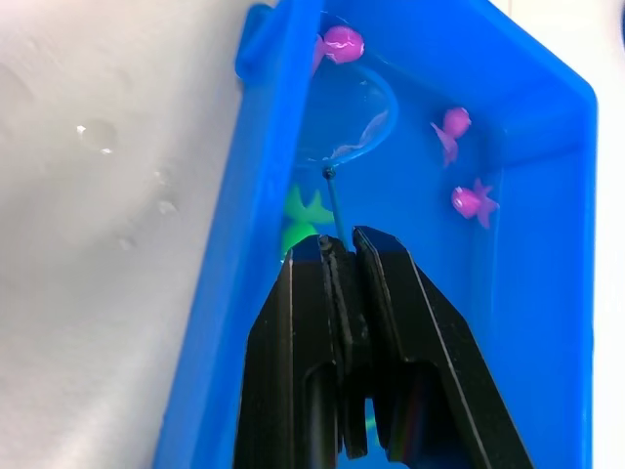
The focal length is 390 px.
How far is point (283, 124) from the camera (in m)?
0.122
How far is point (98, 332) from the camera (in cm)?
15.1
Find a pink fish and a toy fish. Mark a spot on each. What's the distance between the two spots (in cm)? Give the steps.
Pink fish: at (470, 202), depth: about 24.2 cm
Toy fish: at (342, 44), depth: about 18.6 cm
Offset in the image plane: about 11.2 cm
Depth offset = 24.2 - 18.6 = 5.6 cm
Total distance = sqrt(offset in the image plane^2 + depth offset^2) = sqrt(11.2^2 + 5.6^2) = 12.5 cm
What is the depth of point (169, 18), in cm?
17.5
